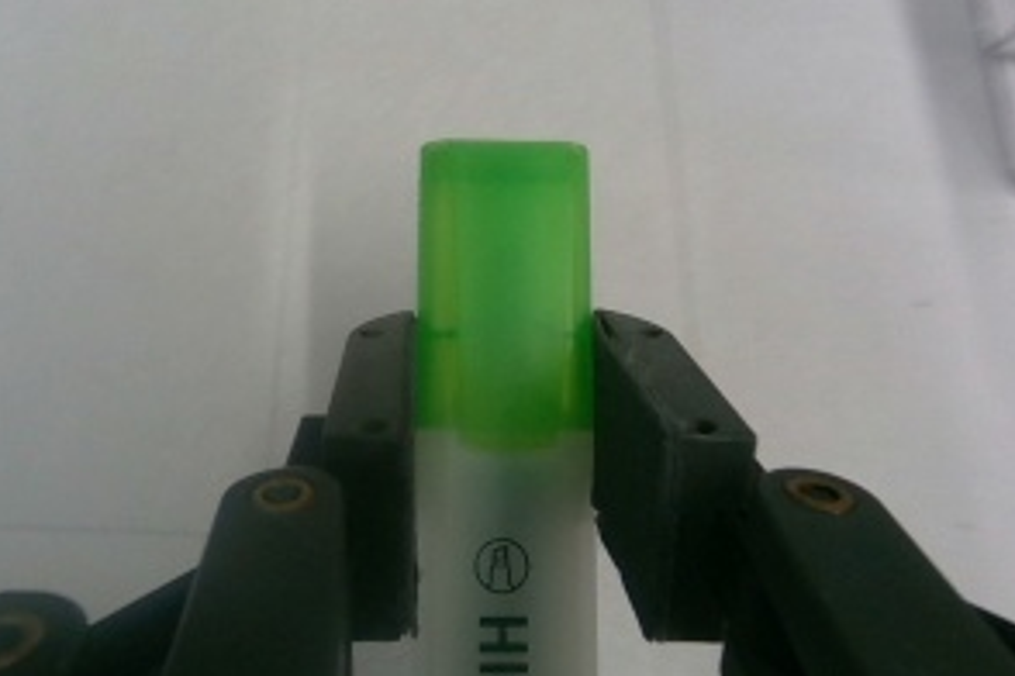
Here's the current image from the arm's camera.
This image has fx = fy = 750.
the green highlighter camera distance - 90 mm.
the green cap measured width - 22 mm.
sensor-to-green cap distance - 97 mm.
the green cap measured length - 39 mm.
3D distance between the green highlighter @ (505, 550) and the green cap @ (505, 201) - 44 mm.
